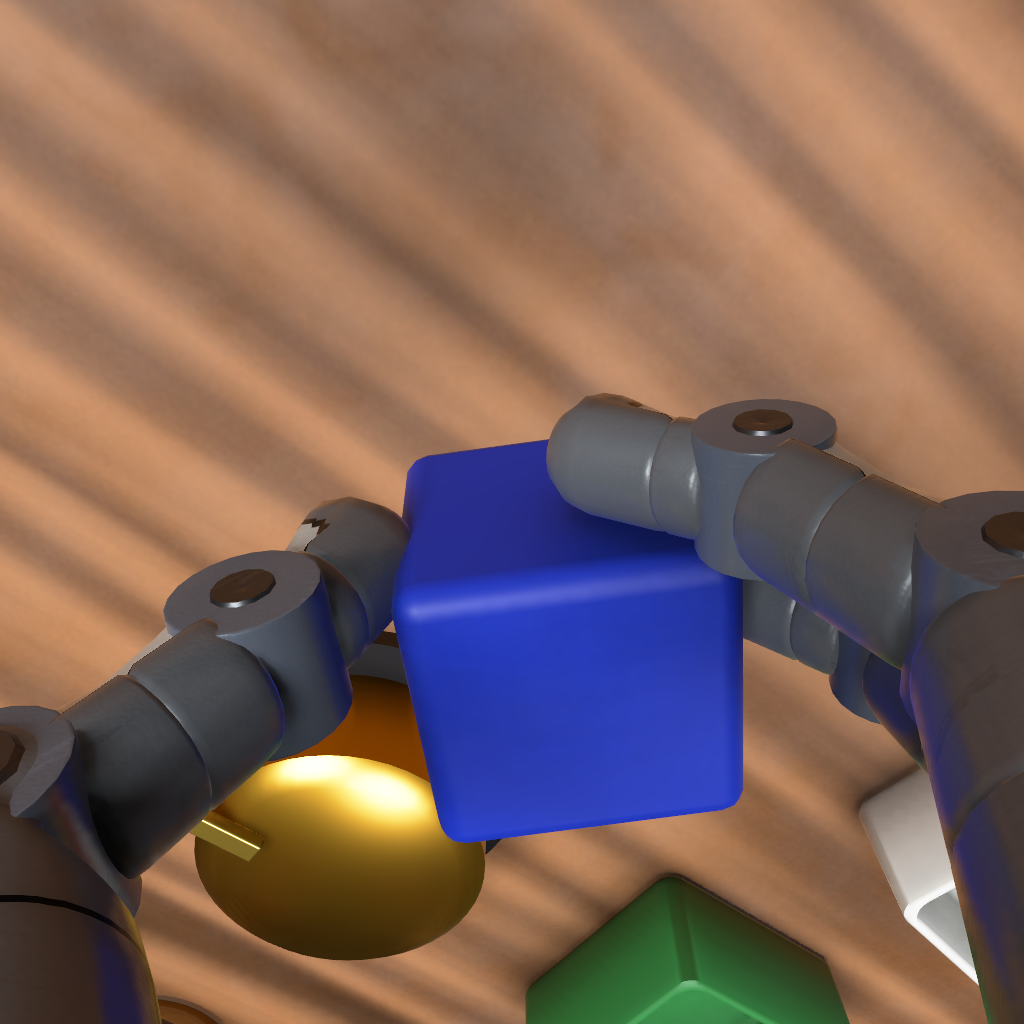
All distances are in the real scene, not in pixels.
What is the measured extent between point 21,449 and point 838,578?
0.887 ft

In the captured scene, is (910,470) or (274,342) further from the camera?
(910,470)

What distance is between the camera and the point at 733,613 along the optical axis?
113 mm

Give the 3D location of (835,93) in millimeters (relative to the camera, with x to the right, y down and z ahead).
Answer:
(85, -110, 236)

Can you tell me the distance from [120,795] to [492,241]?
7.86 inches

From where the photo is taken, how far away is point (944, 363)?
27.0 centimetres

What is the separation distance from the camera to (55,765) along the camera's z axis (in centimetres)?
8.0

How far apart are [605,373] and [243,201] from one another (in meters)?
0.113

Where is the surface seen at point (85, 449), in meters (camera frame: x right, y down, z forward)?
(-0.133, -0.020, 0.281)

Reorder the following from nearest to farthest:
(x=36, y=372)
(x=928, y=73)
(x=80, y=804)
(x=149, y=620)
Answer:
(x=80, y=804) → (x=928, y=73) → (x=36, y=372) → (x=149, y=620)

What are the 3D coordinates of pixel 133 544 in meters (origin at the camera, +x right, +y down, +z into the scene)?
(-0.125, 0.011, 0.297)

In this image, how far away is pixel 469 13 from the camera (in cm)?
22.7

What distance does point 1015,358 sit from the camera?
0.269 m

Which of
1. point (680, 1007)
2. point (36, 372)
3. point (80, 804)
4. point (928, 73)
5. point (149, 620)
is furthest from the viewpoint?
point (680, 1007)

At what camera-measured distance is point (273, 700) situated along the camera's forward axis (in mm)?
98

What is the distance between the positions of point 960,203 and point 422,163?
5.85 inches

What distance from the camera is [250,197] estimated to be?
0.247 m

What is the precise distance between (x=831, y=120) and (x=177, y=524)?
0.229 metres

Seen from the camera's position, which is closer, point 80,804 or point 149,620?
point 80,804

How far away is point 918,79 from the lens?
0.234 m

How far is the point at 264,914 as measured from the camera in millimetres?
301

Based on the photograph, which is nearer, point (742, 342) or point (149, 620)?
point (742, 342)
